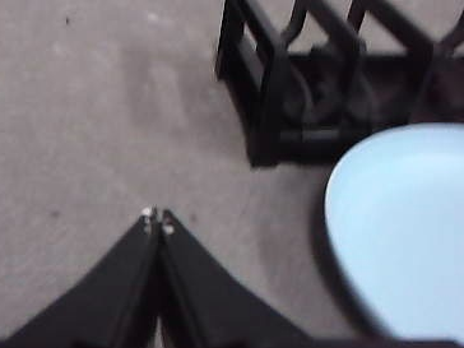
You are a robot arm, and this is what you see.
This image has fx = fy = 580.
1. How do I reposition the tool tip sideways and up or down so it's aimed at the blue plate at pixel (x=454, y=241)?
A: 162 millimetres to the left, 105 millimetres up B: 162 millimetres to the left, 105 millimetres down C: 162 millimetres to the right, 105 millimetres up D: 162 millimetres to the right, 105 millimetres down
D
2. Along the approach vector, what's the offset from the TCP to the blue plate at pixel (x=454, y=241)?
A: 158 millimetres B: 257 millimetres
A
